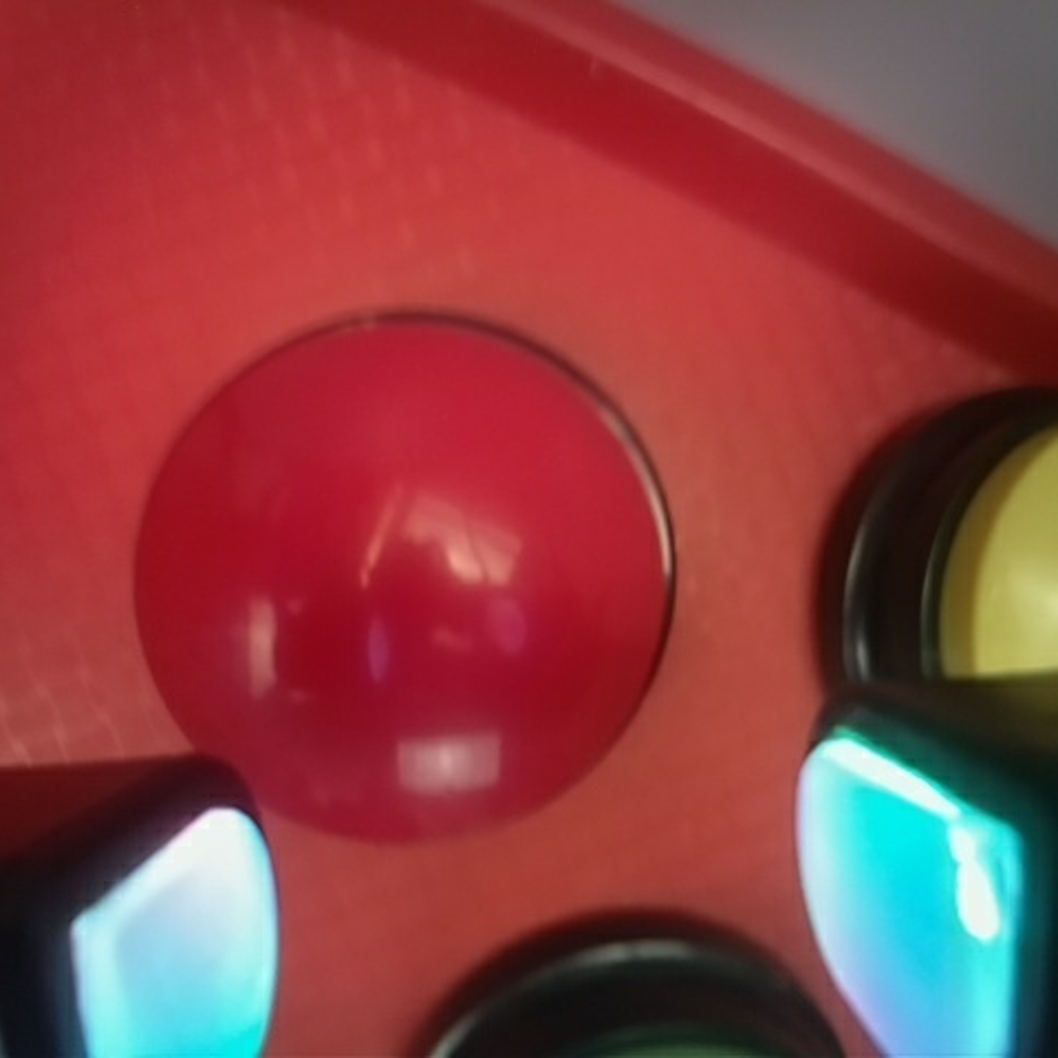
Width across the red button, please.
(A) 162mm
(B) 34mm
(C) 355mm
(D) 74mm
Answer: D
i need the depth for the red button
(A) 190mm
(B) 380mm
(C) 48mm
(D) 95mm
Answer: D
